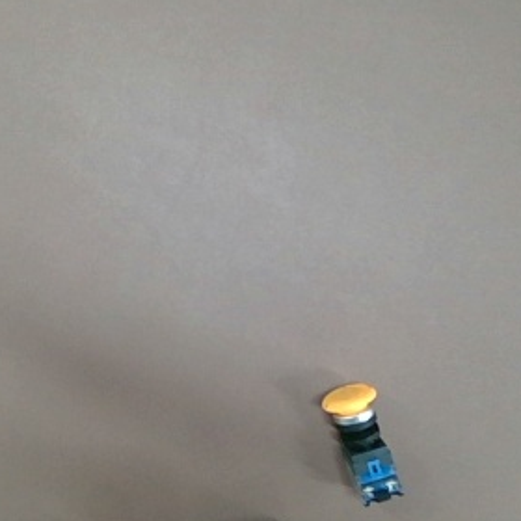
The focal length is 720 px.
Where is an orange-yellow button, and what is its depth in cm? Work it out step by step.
Pixel: (350, 400)
Endpoints: (322, 400), (373, 400)
Size in the image = 373 - 322 = 51 px
Actual size ≈ 3.5 cm
Distance from the camera = focal length * actual size / size in the image = 720 * 3.5 / 51 = 49.4 cm
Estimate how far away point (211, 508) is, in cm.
54.6
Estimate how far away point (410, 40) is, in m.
0.52
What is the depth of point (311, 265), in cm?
52.9
